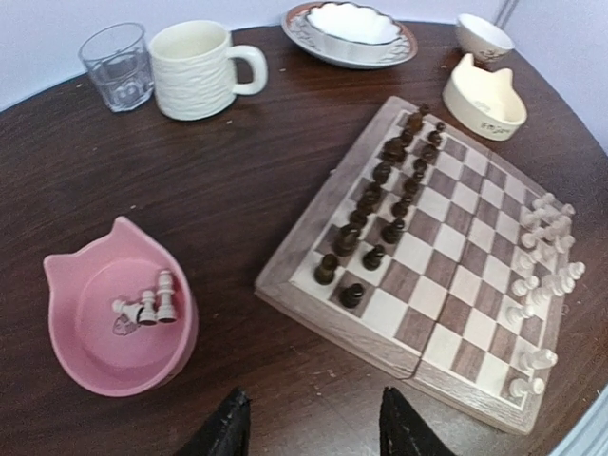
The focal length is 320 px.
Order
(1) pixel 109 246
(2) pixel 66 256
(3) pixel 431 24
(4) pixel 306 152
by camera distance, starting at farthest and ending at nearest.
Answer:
(3) pixel 431 24
(4) pixel 306 152
(1) pixel 109 246
(2) pixel 66 256

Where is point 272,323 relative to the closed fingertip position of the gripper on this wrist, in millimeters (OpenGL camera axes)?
(-35, -18, -163)

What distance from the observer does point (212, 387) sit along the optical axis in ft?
0.744

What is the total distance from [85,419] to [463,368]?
0.323 metres

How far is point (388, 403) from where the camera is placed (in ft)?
0.276

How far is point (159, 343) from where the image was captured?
0.742ft

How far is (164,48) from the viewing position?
29.4 centimetres

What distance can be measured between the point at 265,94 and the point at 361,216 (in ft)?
0.710

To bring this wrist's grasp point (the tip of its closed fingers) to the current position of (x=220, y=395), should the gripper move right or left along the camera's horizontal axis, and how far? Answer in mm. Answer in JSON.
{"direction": "left", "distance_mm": 74}

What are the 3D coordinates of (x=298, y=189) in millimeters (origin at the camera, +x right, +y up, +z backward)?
(-14, 47, -315)

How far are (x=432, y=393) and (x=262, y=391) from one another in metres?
0.139

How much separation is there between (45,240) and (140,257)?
13.2cm

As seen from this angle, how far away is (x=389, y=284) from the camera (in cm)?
25.6

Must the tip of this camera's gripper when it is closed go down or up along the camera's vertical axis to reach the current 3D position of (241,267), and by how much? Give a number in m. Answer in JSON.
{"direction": "up", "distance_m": 0.027}

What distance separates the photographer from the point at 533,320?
0.258 meters

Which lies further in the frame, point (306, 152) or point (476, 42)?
point (476, 42)

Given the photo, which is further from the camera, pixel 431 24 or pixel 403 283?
pixel 431 24

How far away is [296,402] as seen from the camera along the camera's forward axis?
0.231m

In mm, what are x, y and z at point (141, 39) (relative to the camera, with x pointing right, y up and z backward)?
(-192, 221, -276)

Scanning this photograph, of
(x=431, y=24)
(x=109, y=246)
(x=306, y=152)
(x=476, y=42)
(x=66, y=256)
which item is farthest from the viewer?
(x=431, y=24)

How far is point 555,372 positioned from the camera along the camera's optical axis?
0.854 ft

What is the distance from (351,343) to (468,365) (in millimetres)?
106

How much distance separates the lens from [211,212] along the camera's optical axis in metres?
0.292

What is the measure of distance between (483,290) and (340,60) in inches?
12.63

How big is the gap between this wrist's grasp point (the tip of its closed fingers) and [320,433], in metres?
0.164

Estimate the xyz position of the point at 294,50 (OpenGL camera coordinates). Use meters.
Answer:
(-0.028, 0.279, -0.425)

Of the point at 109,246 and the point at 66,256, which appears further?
the point at 109,246
